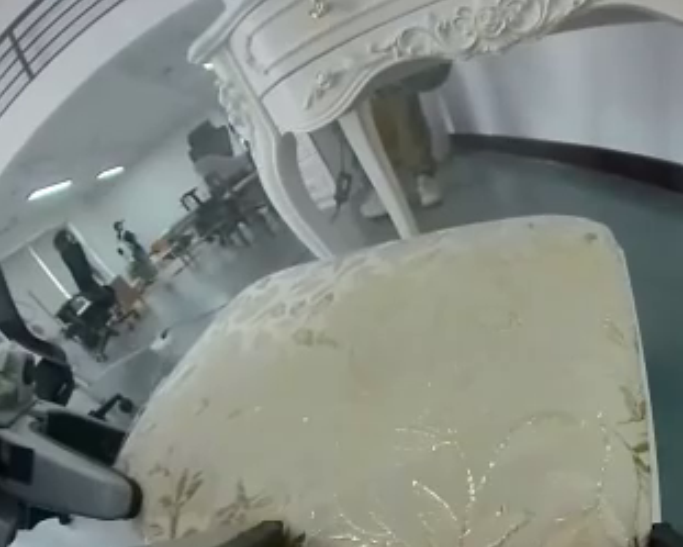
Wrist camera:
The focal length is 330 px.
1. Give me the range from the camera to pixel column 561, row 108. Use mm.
1215 millimetres.
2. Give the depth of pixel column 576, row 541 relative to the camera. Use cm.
4.7 centimetres.
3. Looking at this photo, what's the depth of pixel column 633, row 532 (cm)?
4.1 centimetres.
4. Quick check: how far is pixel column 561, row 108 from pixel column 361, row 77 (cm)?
121.1 centimetres.
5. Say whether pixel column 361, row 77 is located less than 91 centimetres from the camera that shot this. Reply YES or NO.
YES.
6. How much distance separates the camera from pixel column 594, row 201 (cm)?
94.4 centimetres.
